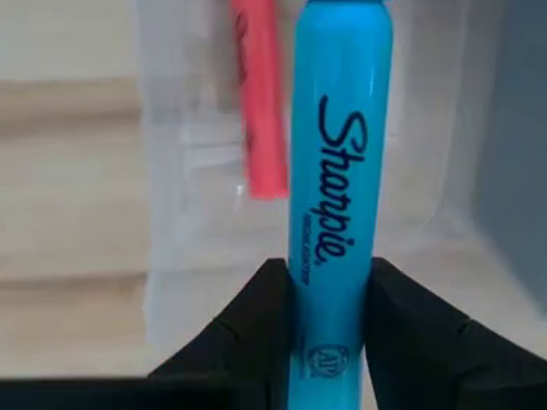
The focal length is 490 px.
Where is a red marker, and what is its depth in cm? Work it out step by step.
Position in the image: (253, 67)
Endpoints: (238, 62), (283, 58)
Size in pixels = sqrt((283 - 238)**2 + (62 - 58)**2) = 45 px
Physical size ~ 1.8 cm
Distance = focal length * physical size / size in pixels = 490 * 1.8 / 45 = 19.6 cm
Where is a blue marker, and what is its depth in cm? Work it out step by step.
Position in the image: (334, 211)
Endpoints: (289, 189), (380, 192)
Size in pixels = sqrt((380 - 289)**2 + (192 - 189)**2) = 91 px
Physical size ~ 1.5 cm
Distance = focal length * physical size / size in pixels = 490 * 1.5 / 91 = 8.1 cm
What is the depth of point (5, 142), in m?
0.20
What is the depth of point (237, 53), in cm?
18.7
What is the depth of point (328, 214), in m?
0.08
